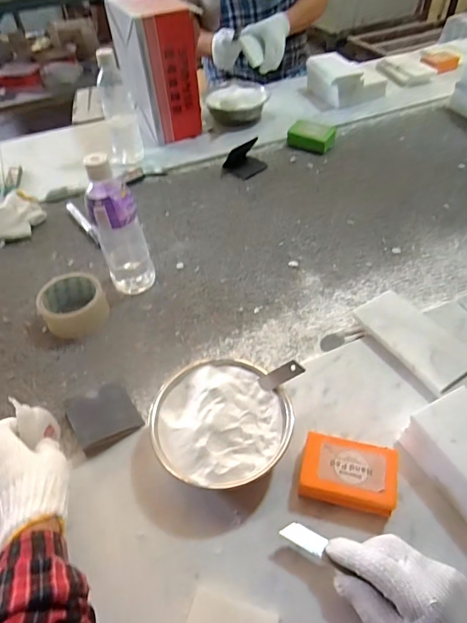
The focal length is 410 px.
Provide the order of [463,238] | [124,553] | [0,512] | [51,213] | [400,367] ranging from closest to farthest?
[0,512] < [124,553] < [400,367] < [463,238] < [51,213]

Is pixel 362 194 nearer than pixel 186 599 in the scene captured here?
No

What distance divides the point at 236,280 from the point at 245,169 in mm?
340

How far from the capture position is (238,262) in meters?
0.684

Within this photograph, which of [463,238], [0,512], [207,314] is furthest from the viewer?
[463,238]

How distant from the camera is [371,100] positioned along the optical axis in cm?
108.8

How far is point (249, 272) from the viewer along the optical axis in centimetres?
66.9

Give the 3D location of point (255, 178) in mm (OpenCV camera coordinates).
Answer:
(46, -276, 863)

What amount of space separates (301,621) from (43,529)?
0.747 feet

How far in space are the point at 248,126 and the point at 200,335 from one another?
663mm

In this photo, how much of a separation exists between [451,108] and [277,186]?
609 millimetres

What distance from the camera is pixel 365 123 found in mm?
1009

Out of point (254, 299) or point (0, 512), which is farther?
point (254, 299)

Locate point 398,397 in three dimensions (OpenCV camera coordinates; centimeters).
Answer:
(19.8, 10.4, 49.3)

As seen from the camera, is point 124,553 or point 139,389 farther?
point 139,389

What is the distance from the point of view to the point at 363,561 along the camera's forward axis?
0.334 m

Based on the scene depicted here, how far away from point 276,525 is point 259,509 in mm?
23

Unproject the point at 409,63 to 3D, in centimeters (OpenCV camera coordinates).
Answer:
(49.1, -69.1, 115.6)

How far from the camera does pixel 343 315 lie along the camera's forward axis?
1.957ft

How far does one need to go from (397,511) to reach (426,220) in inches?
20.93

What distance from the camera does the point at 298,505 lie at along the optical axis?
16.30 inches

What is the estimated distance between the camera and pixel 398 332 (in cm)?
53.3

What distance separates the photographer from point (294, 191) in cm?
81.8
